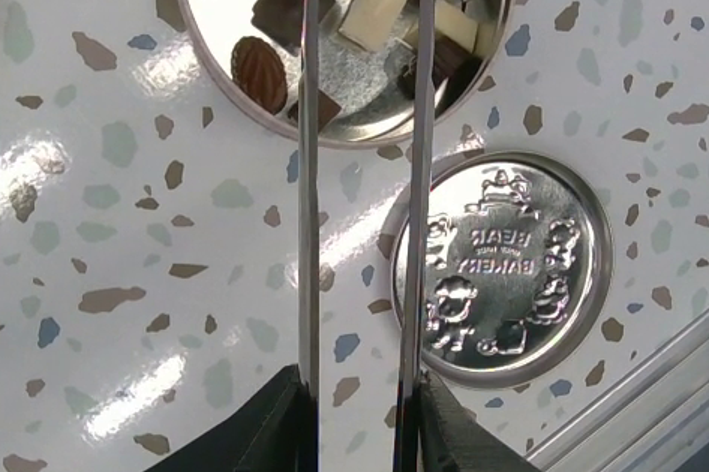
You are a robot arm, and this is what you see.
Query: Turning the camera which way, right or left, would succeed in moving the embossed lid toward the centre of the frame? Return JSON.
Result: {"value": "right"}
Query: If the robot was trying to centre the embossed lid, did its aim overshoot to the right? Return JSON.
Result: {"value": "no"}
